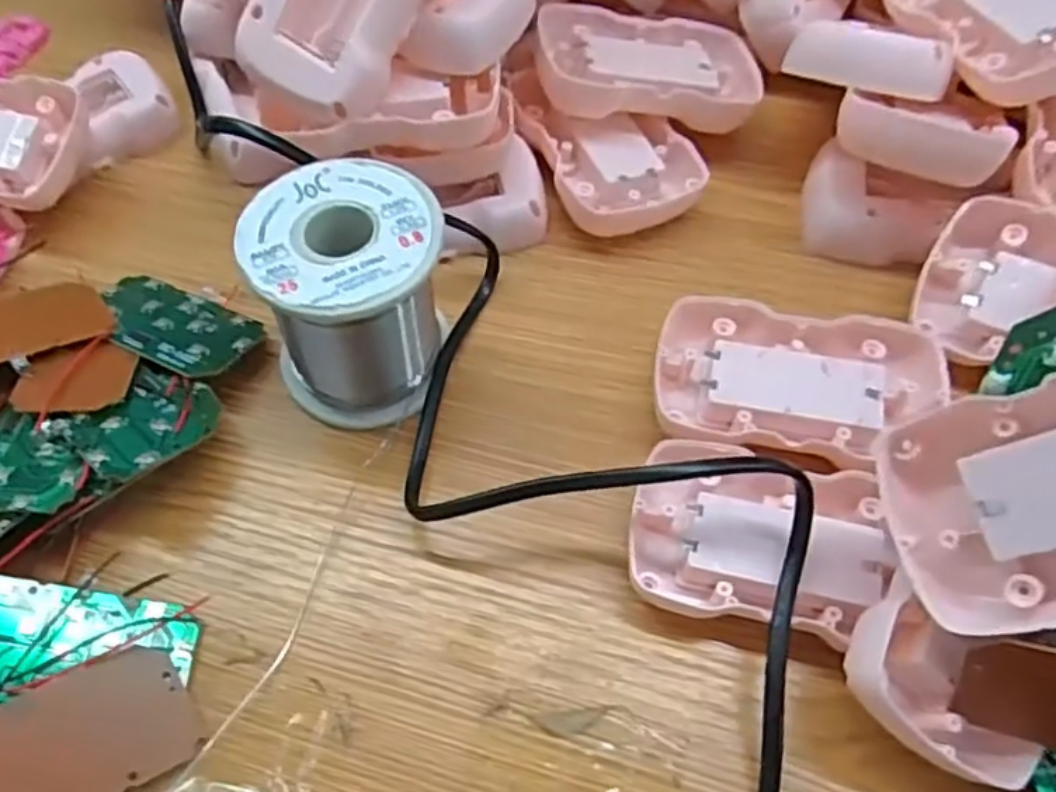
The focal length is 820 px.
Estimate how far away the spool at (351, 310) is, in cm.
27.4
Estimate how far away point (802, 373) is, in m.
0.261
